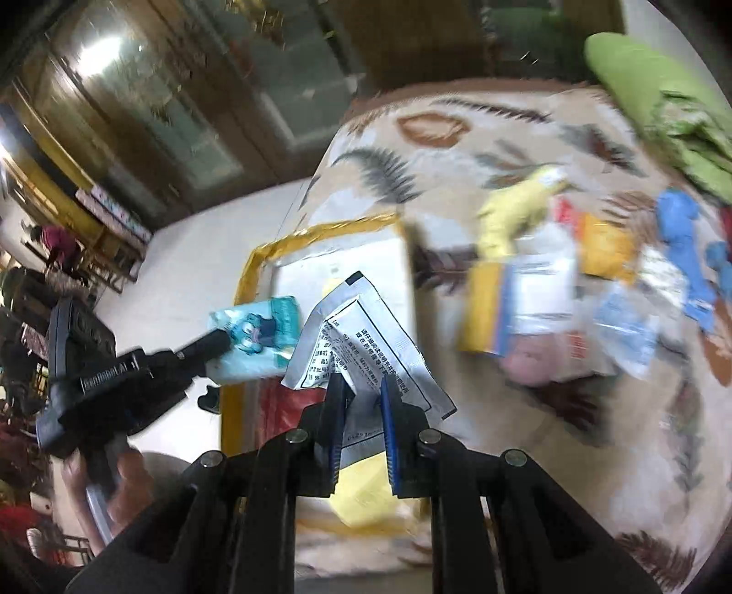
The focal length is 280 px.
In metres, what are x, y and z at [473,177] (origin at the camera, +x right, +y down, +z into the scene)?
(0.135, -0.162, 0.304)

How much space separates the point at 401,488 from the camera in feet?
0.207

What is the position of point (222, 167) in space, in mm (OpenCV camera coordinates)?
(-730, -733, 1191)

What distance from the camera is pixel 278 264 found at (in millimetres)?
333

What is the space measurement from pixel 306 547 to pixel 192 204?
1851mm

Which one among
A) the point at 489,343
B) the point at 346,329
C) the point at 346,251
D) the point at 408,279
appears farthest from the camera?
the point at 346,251

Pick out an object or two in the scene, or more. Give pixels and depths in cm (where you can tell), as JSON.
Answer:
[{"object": "yellow-and-blue pack", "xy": [485, 311], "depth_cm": 20.9}, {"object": "packet", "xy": [263, 331], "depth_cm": 21.3}, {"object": "yellow-rimmed white storage box", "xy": [320, 231], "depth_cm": 29.8}, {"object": "green quilt", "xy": [659, 92]}, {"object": "leaf-patterned blanket", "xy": [458, 151], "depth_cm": 33.8}]

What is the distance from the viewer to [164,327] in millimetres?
1140

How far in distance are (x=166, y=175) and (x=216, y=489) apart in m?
1.833

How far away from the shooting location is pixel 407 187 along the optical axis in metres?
0.332

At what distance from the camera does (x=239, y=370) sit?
0.201 meters

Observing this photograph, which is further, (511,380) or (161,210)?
(161,210)

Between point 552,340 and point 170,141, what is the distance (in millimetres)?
1675

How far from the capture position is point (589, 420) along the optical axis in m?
0.162

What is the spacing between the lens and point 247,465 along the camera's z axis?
0.070 m

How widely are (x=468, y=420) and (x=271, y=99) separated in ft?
4.001

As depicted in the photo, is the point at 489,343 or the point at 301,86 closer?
the point at 489,343

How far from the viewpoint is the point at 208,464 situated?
0.206ft
